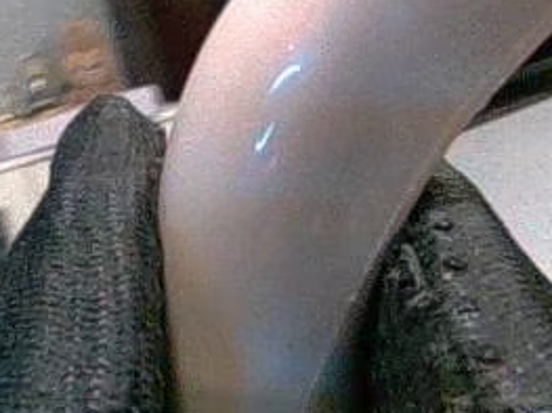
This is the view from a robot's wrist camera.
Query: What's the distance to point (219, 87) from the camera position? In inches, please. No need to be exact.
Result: 3 inches
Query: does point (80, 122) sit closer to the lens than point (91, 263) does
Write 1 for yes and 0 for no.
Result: 0
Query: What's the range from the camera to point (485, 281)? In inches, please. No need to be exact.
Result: 3 inches
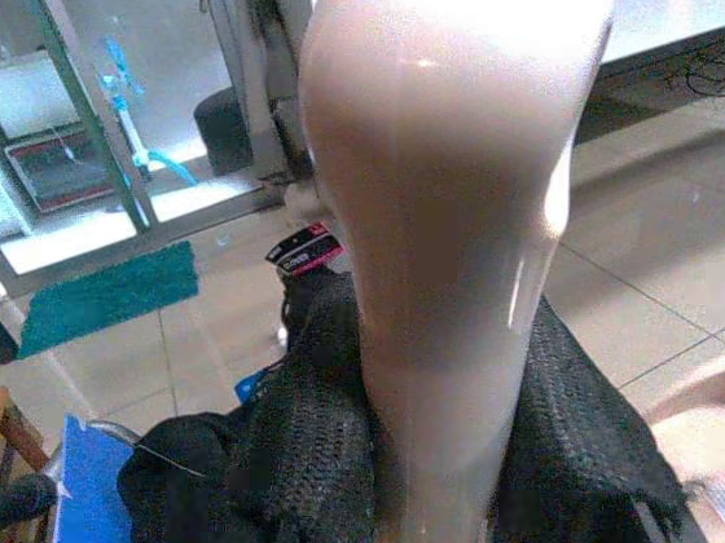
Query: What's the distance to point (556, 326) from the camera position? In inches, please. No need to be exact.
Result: 3 inches
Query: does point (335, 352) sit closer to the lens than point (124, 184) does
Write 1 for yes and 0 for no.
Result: 1
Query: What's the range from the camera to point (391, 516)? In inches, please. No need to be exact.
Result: 3 inches
